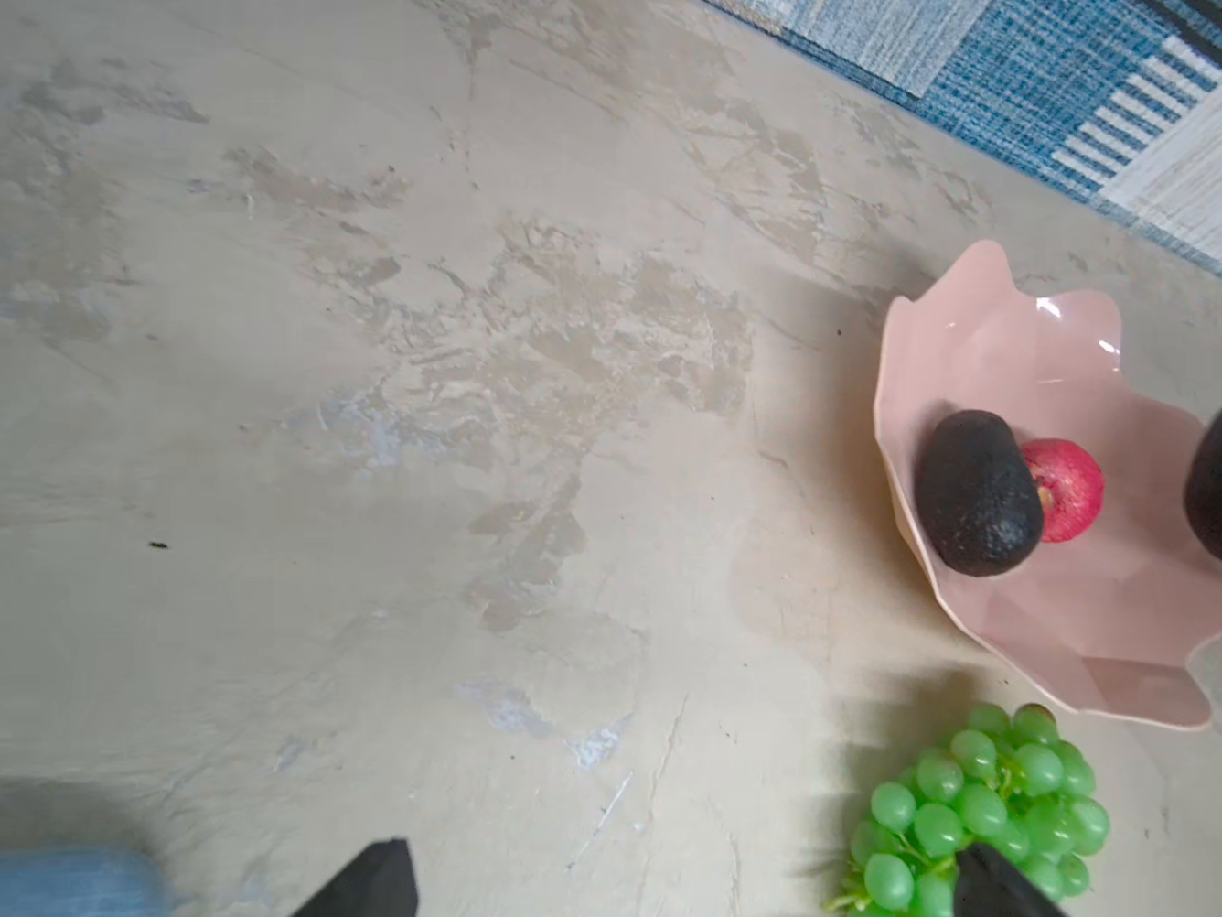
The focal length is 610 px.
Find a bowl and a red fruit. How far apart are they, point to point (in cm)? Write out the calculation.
Bowl: pixel (1100, 618), depth ≈ 34.9 cm
Red fruit: pixel (1064, 469), depth ≈ 33.0 cm
Difference in the image plane ≈ 8.4 cm
Depth difference = 34.9 - 33.0 = 1.9 cm
Total distance = sqrt(difference in the image plane^2 + depth difference^2) = sqrt(8.4^2 + 1.9^2) = 8.6 cm
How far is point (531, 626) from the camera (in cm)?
25.4
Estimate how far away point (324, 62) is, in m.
0.298
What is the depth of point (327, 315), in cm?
26.1
